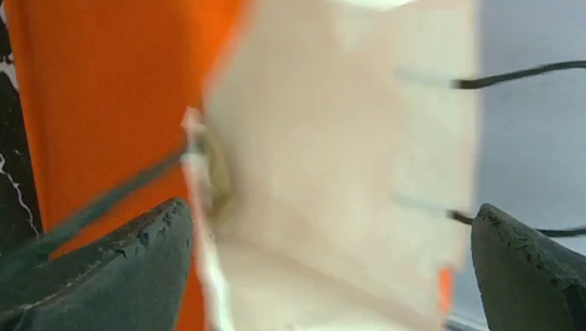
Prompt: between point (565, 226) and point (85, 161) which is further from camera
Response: Point (565, 226) is deeper.

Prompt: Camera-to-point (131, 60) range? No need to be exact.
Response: About 260 millimeters from the camera.

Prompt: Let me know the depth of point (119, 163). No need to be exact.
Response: Maybe 299 millimeters.

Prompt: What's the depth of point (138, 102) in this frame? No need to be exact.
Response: Around 268 millimeters.

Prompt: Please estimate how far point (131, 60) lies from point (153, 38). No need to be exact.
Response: Around 24 millimeters.

